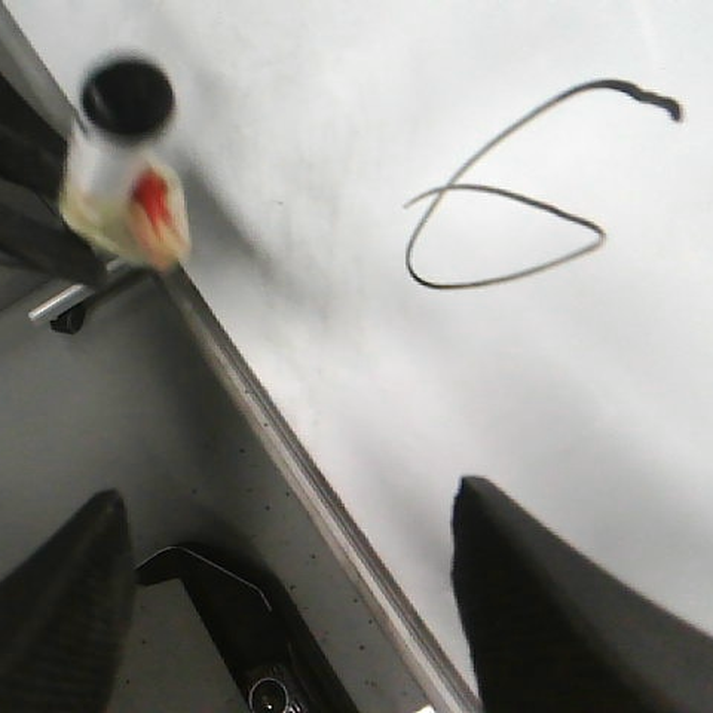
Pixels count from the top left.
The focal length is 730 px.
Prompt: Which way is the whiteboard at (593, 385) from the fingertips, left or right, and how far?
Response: 3.4 inches right

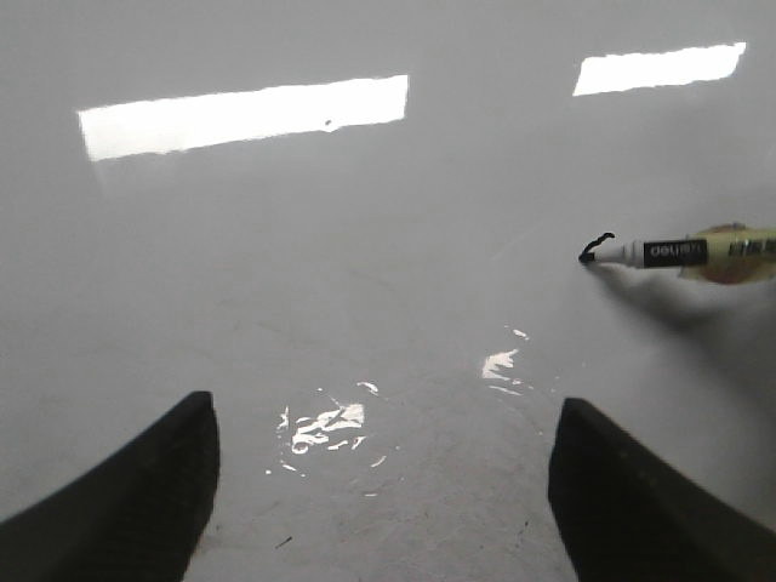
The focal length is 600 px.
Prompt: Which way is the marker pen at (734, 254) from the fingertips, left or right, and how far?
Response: 6.0 inches right

